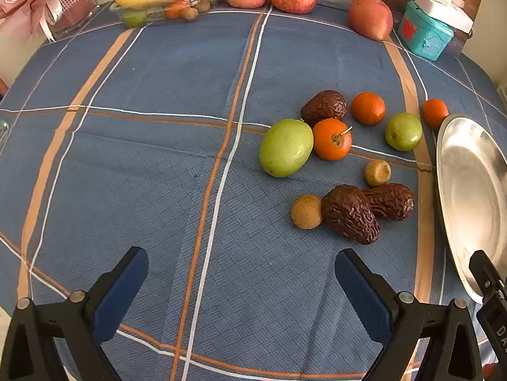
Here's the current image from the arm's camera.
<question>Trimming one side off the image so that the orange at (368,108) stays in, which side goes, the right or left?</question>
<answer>left</answer>
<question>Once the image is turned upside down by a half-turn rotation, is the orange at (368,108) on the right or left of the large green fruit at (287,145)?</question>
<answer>left</answer>
